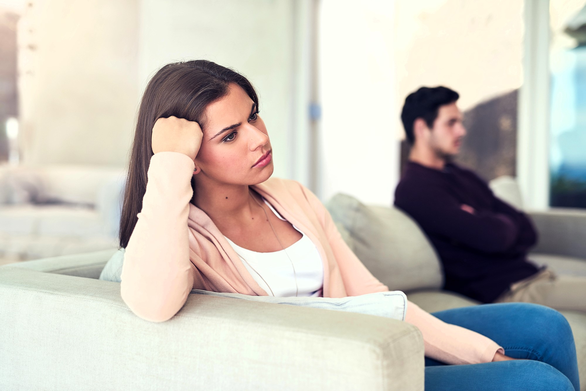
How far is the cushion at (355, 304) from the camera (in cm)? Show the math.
Opposite edges: (193, 290), (405, 317)
True span ~ 36.2 cm
Span in the image = sqrt((405 - 193)**2 + (317 - 290)**2) = 214 px
Focal length ~ 510 px
Distance from the camera = focal length * true span / span in the image = 510 * 36.2 / 214 = 86.3 cm
